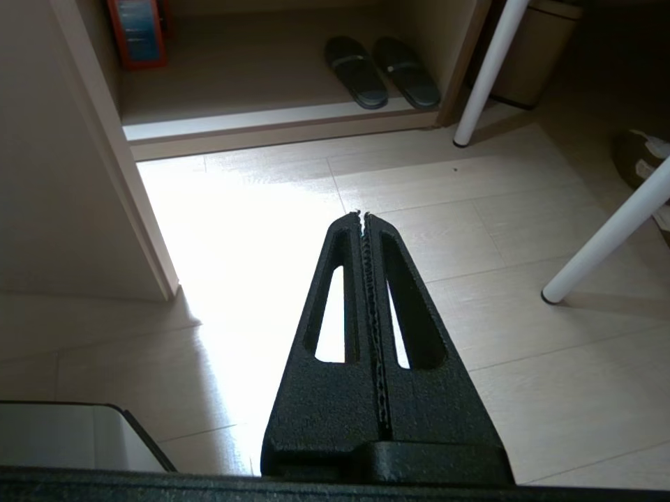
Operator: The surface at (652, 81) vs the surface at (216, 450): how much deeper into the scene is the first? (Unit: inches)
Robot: About 26.3 inches.
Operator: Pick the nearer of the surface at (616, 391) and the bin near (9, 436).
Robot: The bin near (9, 436).
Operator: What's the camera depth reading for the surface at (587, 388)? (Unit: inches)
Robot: About 33.0 inches.
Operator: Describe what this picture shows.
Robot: A closed black gripper points across a pale, brightly lit floor towards an open cabinet holding dark footwear and an orange and blue item, with white legs of furniture on the right.
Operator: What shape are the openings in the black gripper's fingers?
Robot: Long and roughly triangular
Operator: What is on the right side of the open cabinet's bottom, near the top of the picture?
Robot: A pair of dark slippers
